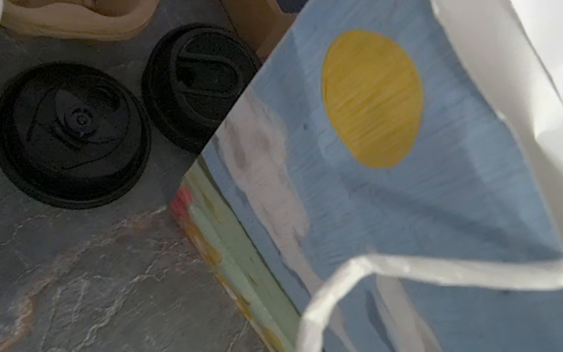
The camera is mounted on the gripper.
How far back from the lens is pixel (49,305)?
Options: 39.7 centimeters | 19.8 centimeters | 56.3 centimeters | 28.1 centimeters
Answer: 28.1 centimeters
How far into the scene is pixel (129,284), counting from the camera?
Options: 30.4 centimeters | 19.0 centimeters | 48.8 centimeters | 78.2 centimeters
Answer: 30.4 centimeters
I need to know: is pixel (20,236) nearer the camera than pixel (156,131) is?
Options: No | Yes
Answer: Yes
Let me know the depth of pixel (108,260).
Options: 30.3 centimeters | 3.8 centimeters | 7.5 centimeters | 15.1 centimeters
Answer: 30.3 centimeters
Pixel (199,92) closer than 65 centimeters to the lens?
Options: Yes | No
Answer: Yes
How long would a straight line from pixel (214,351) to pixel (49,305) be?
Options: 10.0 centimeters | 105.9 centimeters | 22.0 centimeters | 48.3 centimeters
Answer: 10.0 centimeters
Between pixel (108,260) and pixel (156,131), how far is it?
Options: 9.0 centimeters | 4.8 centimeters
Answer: 9.0 centimeters
